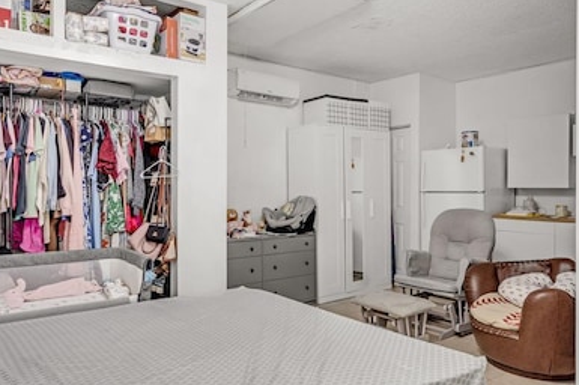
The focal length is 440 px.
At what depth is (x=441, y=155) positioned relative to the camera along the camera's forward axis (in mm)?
5223

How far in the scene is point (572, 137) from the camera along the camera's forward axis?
15.2ft

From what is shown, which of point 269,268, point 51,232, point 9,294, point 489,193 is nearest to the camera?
point 9,294

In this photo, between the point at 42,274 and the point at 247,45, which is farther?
the point at 247,45

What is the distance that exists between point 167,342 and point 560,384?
2579 millimetres

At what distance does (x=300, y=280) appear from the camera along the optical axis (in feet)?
14.4

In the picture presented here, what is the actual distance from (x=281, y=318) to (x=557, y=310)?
1892 mm

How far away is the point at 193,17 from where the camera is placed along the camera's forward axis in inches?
124

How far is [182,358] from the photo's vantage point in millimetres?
1500

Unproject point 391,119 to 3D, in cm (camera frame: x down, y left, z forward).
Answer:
(-93, -128, 566)

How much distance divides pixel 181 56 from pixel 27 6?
985 mm

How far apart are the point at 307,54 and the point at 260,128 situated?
916 mm

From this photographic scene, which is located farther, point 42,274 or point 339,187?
point 339,187

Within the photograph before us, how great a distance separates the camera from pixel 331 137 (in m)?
4.85

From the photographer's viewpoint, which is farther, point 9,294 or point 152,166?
point 152,166

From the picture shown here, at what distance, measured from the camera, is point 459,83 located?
5.91 m

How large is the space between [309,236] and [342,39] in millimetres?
1942

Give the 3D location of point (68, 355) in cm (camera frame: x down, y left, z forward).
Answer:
(58, 79, 150)

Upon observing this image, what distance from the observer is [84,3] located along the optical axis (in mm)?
3145

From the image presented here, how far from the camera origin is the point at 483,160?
4.88m

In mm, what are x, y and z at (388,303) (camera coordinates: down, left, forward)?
(823, -729, 3305)

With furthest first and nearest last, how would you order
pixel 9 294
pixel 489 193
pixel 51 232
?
1. pixel 489 193
2. pixel 51 232
3. pixel 9 294

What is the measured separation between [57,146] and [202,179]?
40.0 inches
